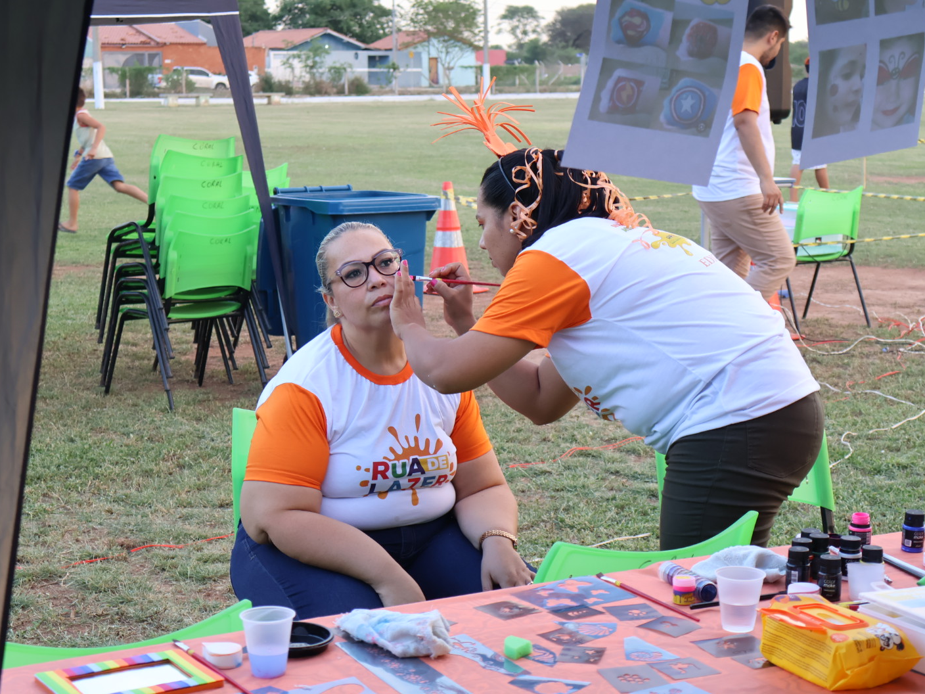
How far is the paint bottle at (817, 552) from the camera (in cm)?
194.5
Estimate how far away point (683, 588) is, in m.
1.849
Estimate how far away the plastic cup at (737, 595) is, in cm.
174.4
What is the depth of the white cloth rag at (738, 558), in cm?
195.6
